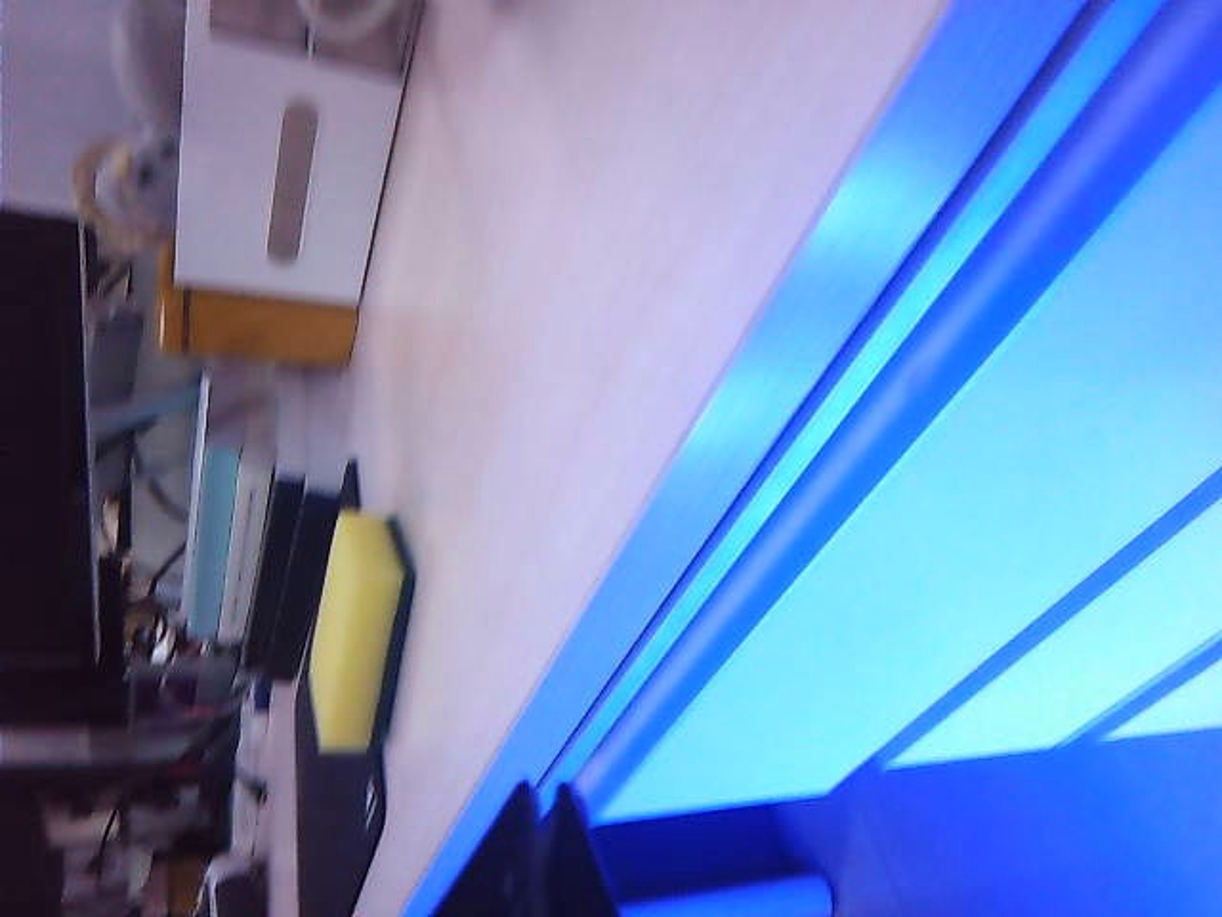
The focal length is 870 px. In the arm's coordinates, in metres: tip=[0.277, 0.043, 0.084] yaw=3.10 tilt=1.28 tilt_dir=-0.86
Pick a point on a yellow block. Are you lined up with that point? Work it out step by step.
Yellow block: pixel (363, 583)
Going straight down, the gripper lands at: (988, 775)
Offset right in the image ~ -0.341 m
Offset up in the image ~ 0.046 m
Image right, in the arm's axes = (cos(yaw), sin(yaw)) = (cos(3.10), sin(3.10)) = (-0.999, 0.042)
Image up, in the arm's axes = (-sin(yaw), cos(yaw)) = (-0.042, -0.999)
Move = offset right * image right + offset up * image up = -0.341 * (-0.999, 0.042) + 0.046 * (-0.042, -0.999) = (0.339, -0.060) m
Target = tip + move = (0.277, 0.043) + (0.339, -0.060) = (0.616, -0.017) m
Length of the move = sqrt(0.339**2 + (-0.060)**2) = 0.344 m
Lined up (within 0.02 m)? 0.344 >= 0.02, so no
